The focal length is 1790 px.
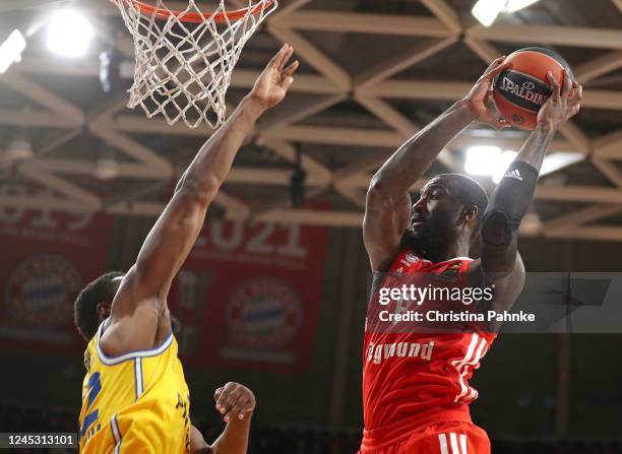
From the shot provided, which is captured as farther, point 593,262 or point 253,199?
point 593,262

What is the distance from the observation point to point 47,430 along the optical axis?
2767cm

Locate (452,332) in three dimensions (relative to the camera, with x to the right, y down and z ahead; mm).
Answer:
(571, 425, 7207)

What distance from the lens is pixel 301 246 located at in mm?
30662

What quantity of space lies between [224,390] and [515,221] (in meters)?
1.24

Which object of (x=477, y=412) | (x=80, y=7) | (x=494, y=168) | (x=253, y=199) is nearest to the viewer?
(x=80, y=7)

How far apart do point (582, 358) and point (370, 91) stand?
1601 cm

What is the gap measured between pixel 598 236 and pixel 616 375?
7499 millimetres

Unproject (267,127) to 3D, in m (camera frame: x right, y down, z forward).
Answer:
(-0.48, -1.10, 19.71)

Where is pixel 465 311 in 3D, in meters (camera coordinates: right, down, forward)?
(0.63, 0.34, 7.24)

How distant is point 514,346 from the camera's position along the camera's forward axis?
32.4 m

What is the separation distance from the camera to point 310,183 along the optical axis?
22870mm

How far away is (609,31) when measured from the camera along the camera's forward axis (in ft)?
49.8

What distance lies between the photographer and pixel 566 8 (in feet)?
53.5

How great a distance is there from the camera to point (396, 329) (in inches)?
290

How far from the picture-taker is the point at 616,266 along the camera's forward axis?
107ft

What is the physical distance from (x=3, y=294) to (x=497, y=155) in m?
12.9

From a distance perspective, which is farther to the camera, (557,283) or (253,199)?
(253,199)

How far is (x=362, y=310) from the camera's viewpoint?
109ft

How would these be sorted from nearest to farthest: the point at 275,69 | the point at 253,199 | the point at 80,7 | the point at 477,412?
the point at 275,69
the point at 80,7
the point at 253,199
the point at 477,412

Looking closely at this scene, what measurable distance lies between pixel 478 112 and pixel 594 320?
1914mm

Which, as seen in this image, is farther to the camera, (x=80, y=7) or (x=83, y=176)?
(x=83, y=176)

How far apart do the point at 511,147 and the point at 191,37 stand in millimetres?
11222
